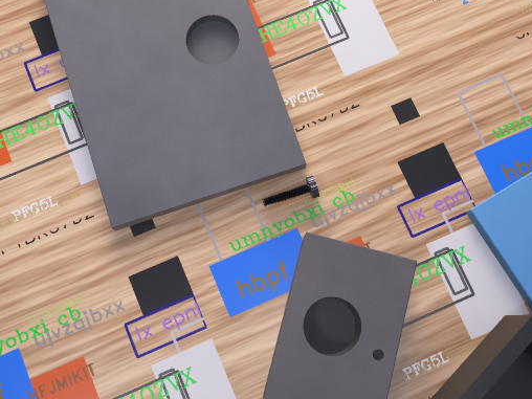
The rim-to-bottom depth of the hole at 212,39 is 0.3 inches.
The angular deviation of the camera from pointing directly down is 11 degrees.
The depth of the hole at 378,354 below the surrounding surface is 0.2 inches.
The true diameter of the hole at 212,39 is 1.1 inches.
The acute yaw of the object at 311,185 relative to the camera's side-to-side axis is 18 degrees.
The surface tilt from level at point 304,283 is 0 degrees.
